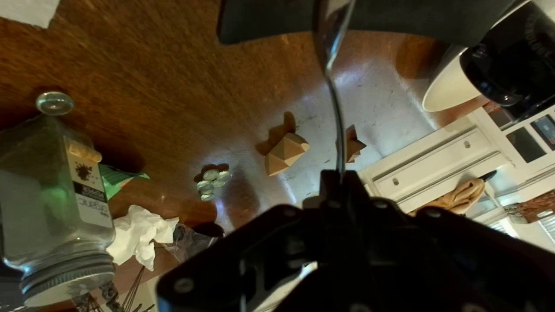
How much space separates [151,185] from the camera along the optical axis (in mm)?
343

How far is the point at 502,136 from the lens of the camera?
1764 mm

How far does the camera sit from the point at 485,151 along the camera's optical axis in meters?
1.76

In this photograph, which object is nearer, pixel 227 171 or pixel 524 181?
pixel 227 171

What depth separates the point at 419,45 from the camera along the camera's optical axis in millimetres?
319

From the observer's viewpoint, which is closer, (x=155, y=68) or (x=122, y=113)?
(x=155, y=68)

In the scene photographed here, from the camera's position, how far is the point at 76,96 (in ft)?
0.64

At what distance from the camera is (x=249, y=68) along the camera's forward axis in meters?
0.24

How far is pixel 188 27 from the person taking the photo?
0.608 ft

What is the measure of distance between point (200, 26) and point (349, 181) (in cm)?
12.5

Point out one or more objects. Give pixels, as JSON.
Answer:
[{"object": "lidded glass jar", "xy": [52, 186]}, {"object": "silver spoon", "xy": [333, 90]}]

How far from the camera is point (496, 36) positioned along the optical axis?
32.0 cm

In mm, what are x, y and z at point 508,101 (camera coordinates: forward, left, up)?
(302, -216, 53)

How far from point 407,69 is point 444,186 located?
1625 millimetres

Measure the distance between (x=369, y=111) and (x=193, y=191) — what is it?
25.2 centimetres

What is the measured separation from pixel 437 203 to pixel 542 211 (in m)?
0.49

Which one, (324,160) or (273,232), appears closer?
(273,232)

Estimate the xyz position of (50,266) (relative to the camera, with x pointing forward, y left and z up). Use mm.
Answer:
(159, 115, -55)
